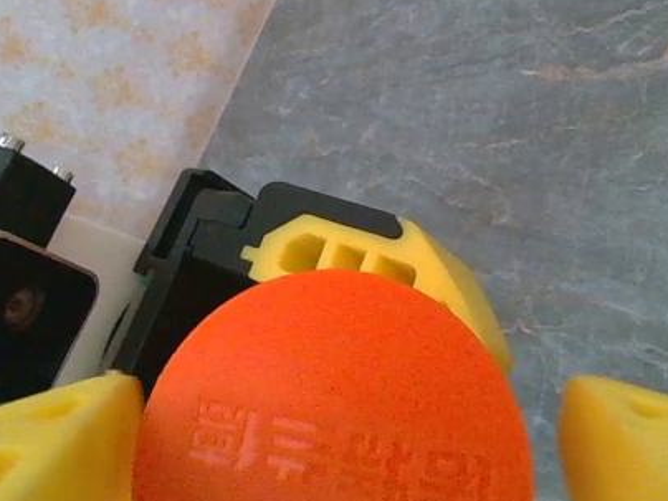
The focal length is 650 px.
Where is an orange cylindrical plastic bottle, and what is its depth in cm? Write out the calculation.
Pixel: (333, 424)
Edge pixels: (144, 418), (520, 418)
Span in pixels = 520 - 144 = 376 px
Real span ≈ 4.7 cm
Distance = focal length * real span / span in pixels = 650 * 4.7 / 376 = 8.1 cm
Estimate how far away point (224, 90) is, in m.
0.801
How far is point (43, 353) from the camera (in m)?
0.134
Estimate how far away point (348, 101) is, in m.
0.566
